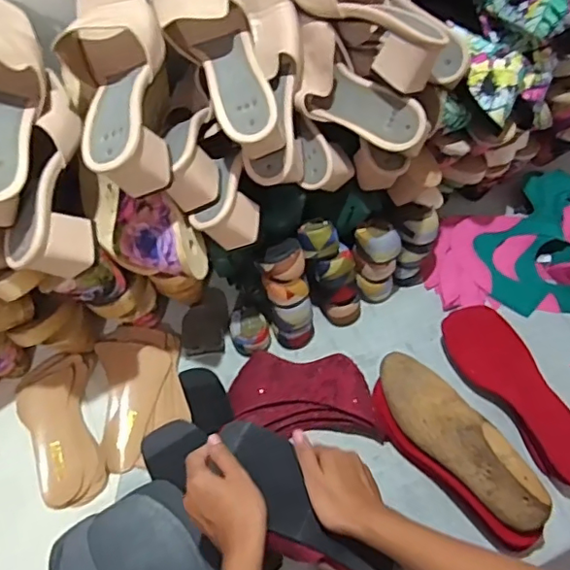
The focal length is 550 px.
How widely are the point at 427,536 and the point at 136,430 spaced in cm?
37.4

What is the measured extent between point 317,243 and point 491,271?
0.280 metres

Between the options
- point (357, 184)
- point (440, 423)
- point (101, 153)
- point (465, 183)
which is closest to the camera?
point (101, 153)

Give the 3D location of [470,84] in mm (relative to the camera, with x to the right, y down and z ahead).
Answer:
(223, -239, 634)

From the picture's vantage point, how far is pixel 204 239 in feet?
2.003

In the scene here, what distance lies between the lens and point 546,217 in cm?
78.2

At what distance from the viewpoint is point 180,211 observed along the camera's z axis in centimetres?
57.7

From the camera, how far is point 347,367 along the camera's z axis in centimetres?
69.0

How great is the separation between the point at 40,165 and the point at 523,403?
1.905ft

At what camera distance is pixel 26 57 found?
1.694 feet

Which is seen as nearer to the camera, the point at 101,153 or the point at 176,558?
the point at 101,153

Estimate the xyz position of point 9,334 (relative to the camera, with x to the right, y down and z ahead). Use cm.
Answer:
(-30.6, 5.5, 64.3)

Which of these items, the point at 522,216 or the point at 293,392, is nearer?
the point at 293,392

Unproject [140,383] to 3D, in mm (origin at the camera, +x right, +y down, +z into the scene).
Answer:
(-178, 122, 704)

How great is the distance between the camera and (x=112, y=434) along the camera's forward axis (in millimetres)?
670

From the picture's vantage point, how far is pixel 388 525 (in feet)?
1.549

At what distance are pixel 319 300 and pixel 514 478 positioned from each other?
1.086 feet

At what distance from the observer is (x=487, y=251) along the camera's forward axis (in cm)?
78.4

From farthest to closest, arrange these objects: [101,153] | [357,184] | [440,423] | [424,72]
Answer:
[357,184] → [440,423] → [424,72] → [101,153]

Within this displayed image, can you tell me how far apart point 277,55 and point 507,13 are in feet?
0.995

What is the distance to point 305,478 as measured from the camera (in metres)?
0.533

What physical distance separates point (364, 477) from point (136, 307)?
0.330m
